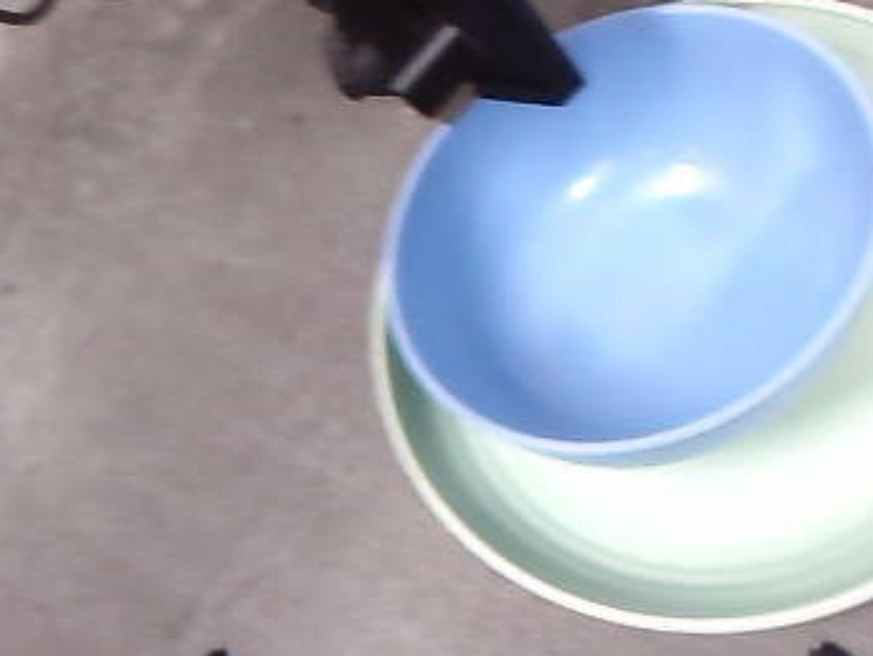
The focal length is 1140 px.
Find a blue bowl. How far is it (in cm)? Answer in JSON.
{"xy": [621, 264], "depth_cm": 35.5}
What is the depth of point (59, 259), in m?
0.422
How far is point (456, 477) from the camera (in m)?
0.346
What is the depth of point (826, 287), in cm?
31.6
